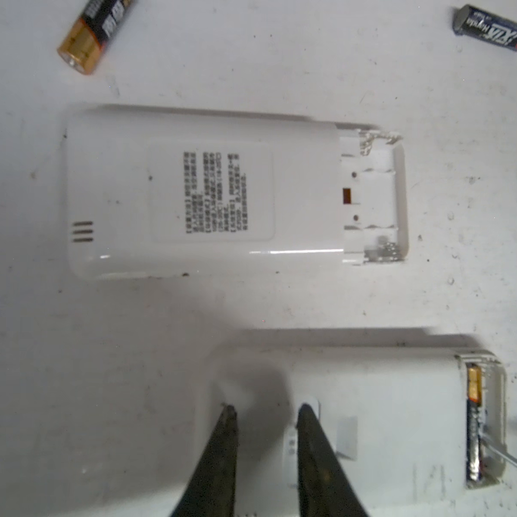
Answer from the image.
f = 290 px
Which way, right or left, should the view swing so the shot moves off the gold-ended battery @ column 91, row 35 and onto the blue-ended battery @ column 494, row 29?
Right.
For an arm entering from the right edge of the camera's view, which of the gold-ended battery @ column 91, row 35 or the blue-ended battery @ column 494, row 29 is first in line?
The blue-ended battery.
